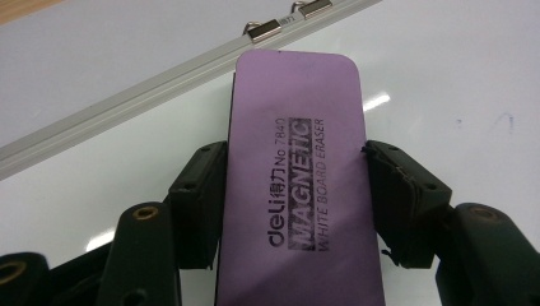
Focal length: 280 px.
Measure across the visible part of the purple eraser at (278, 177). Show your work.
Real size ~ 4.4 cm
Edges: (227, 177), (367, 177)
Size in pixels = 367 - 227 = 140 px
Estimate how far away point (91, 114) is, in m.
0.14
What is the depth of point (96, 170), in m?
0.13
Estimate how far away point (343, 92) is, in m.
0.10
